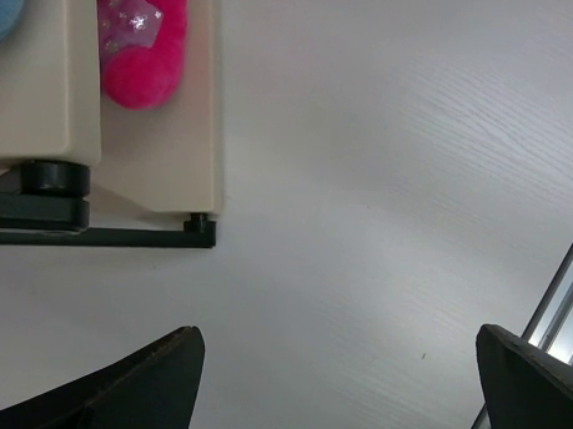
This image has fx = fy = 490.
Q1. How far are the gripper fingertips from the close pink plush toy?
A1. About 0.262 meters.

